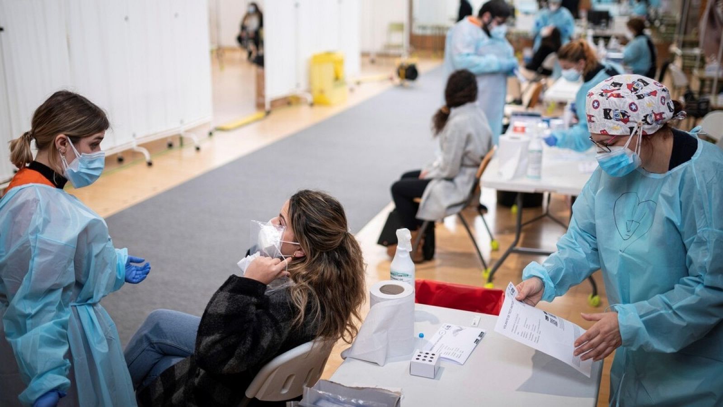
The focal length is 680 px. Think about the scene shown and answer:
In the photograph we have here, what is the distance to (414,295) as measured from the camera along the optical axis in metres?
2.31

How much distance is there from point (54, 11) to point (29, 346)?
4.27m

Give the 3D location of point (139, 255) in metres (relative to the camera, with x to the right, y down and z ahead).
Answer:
(-1.52, 0.36, 4.65)

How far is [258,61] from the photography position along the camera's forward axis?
393 inches

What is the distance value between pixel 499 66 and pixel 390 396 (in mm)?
4967

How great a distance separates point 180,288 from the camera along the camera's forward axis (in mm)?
4168

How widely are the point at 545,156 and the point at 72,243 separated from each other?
130 inches

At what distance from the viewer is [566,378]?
1.99 meters

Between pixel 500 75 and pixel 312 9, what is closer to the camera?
pixel 500 75

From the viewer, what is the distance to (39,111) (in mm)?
2209

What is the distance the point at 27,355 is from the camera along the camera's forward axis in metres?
1.96

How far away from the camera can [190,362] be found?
2268mm

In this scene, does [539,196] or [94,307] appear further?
[539,196]

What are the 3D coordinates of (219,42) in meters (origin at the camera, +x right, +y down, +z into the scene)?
(-3.42, -3.88, 16.33)

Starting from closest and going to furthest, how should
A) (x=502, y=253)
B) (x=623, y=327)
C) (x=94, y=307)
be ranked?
(x=623, y=327)
(x=94, y=307)
(x=502, y=253)

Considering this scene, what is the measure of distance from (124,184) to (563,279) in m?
4.90

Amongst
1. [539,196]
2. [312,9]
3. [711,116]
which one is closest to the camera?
[711,116]

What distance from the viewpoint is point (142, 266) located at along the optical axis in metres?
2.46

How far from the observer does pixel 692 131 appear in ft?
7.06

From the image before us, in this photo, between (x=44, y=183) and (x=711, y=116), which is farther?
(x=711, y=116)

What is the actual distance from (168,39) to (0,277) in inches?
205

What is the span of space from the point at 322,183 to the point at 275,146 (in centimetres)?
161

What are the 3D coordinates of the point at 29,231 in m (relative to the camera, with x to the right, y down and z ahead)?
(-0.99, 0.08, 2.03)
